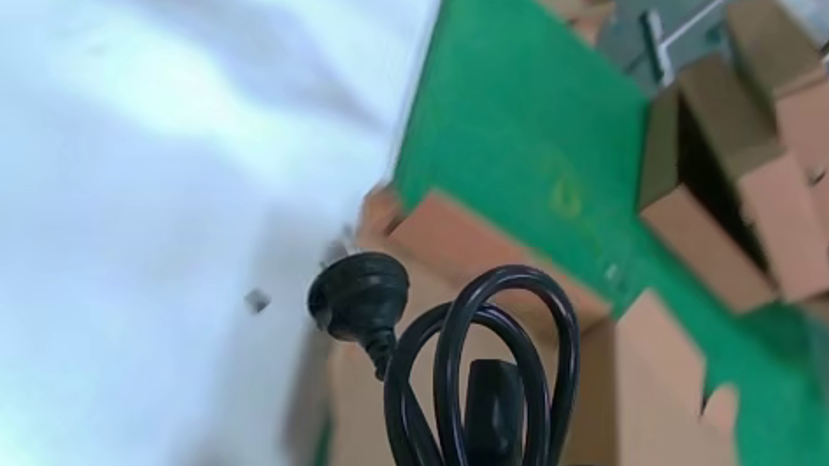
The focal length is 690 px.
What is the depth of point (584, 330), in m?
0.530
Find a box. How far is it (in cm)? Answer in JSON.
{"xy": [687, 204], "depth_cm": 69.4}
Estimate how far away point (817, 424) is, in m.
0.769
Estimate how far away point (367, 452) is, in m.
0.354
